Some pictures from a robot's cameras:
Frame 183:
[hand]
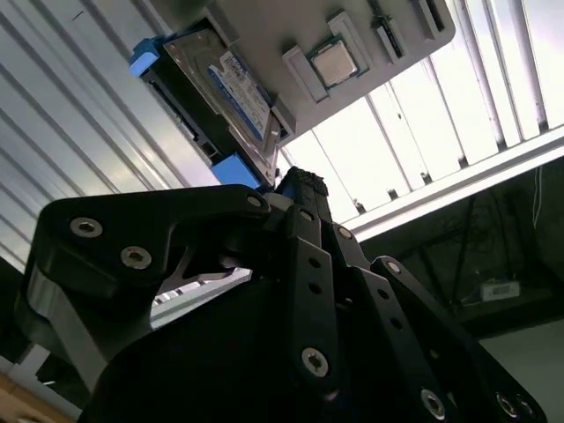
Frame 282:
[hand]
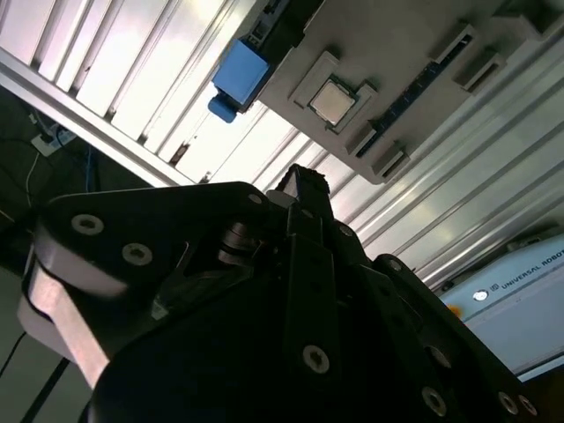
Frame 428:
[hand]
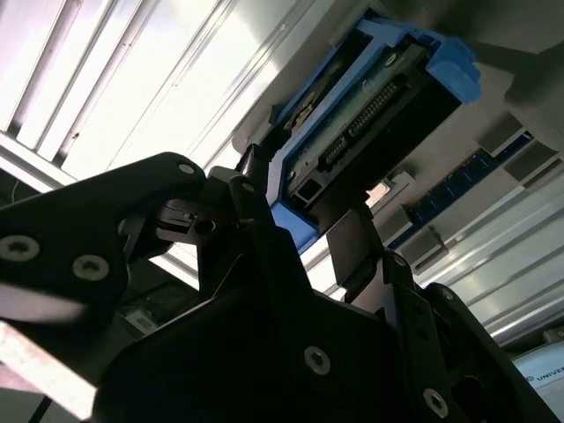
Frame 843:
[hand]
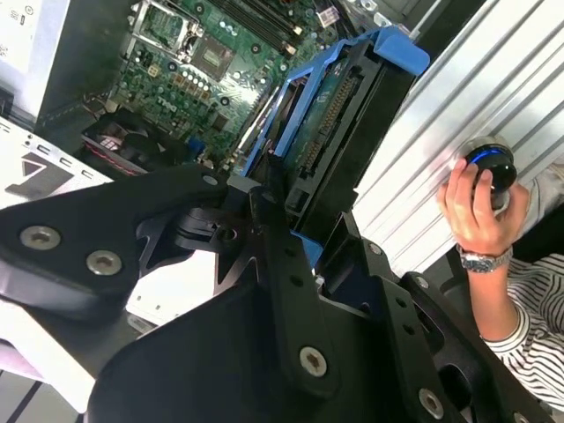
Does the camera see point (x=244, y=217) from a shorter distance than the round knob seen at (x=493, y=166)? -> Yes.
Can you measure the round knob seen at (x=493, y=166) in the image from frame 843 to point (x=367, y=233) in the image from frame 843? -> About 20.0cm.
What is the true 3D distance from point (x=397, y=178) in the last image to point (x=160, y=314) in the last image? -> 51.5cm
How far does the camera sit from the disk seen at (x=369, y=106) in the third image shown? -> The depth is 11.8cm.
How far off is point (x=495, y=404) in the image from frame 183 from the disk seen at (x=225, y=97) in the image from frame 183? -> They're about 20.5cm apart.
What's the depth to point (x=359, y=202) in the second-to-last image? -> 13.3cm, roughly.
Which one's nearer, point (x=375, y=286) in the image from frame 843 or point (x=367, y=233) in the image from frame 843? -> Going with point (x=375, y=286) in the image from frame 843.
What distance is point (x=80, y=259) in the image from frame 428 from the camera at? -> Estimated at 6.5cm.
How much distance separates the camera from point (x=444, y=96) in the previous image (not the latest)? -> Maybe 10.9cm.
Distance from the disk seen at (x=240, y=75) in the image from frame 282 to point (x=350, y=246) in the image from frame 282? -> They're about 11.6cm apart.
